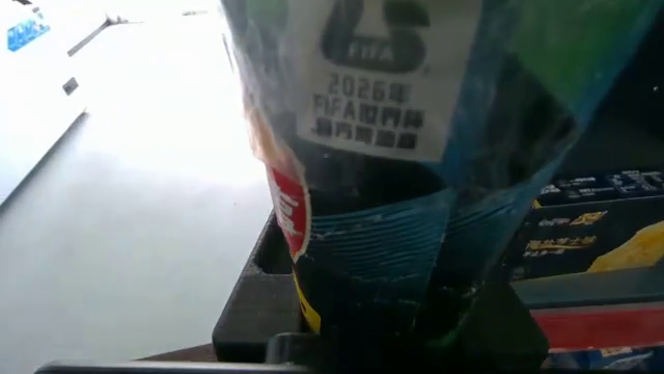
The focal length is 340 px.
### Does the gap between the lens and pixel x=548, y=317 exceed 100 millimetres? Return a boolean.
true

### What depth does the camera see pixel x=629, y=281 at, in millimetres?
309

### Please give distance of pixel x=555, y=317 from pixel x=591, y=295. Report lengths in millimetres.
41

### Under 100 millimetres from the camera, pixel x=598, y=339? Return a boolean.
false

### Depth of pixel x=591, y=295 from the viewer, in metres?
0.297

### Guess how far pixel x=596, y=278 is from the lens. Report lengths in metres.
0.302

